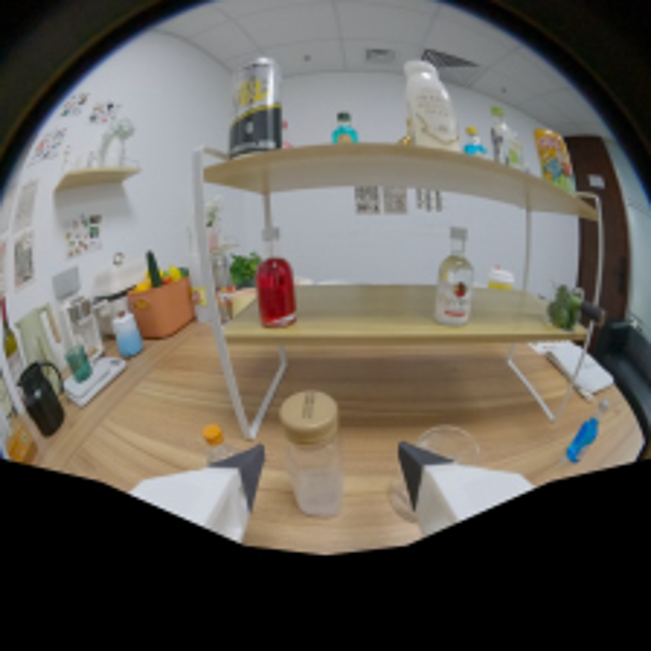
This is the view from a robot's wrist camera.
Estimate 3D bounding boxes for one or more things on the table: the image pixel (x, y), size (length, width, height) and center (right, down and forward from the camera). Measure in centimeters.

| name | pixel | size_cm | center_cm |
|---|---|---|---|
| glass jar with lid | [309, 419] | [4.1, 3.7, 14.5] | [-0.7, 12.4, 18.7] |

